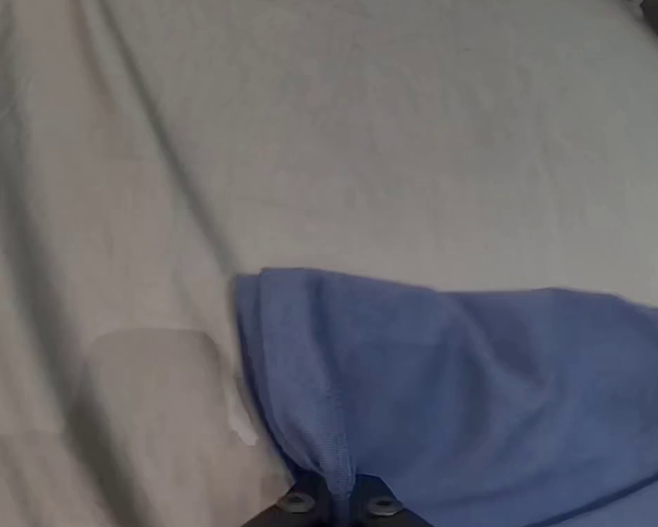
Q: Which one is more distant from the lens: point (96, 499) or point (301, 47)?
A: Depth comparison of point (96, 499) and point (301, 47): the farther is point (301, 47).
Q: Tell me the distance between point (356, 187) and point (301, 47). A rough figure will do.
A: Measured point to point, point (356, 187) and point (301, 47) are 115 millimetres apart.
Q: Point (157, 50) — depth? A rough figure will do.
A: Seen from the camera, point (157, 50) lies at a depth of 204 millimetres.
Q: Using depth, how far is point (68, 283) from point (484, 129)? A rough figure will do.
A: The distance separating point (68, 283) and point (484, 129) is roughly 253 millimetres.
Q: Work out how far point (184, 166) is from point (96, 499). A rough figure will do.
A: The Euclidean distance from point (184, 166) to point (96, 499) measures 141 millimetres.
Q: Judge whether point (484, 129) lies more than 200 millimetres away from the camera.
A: yes
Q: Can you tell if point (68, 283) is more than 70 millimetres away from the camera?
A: yes
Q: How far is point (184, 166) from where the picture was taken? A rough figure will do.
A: Seen from the camera, point (184, 166) lies at a depth of 172 millimetres.
